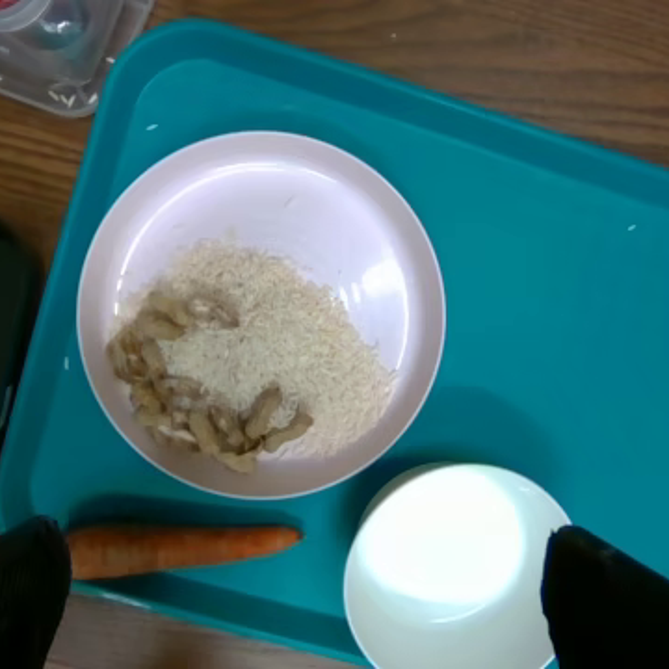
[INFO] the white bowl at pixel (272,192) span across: 18.6 cm
